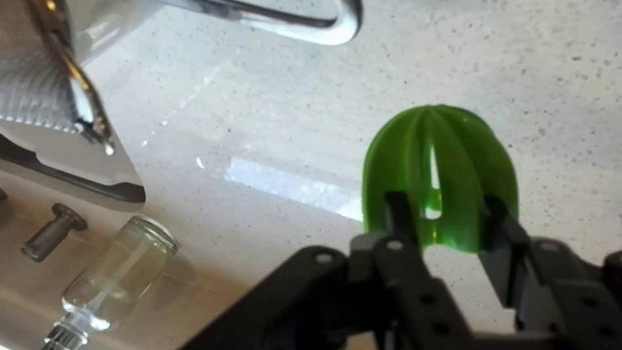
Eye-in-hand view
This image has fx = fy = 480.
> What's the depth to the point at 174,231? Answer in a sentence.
The distance between the lens and the point at 174,231 is 0.589 m.
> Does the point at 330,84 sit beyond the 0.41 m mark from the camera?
No
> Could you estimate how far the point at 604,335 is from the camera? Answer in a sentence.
Looking through the camera, the point at 604,335 is about 0.082 m away.
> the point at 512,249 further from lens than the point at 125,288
No
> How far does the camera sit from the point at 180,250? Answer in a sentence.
The depth of the point at 180,250 is 0.620 m.
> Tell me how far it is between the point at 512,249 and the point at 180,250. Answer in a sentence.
The point at 512,249 and the point at 180,250 sit about 0.542 m from each other.
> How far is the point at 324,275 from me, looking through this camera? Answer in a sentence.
The camera sees the point at 324,275 at a depth of 0.112 m.
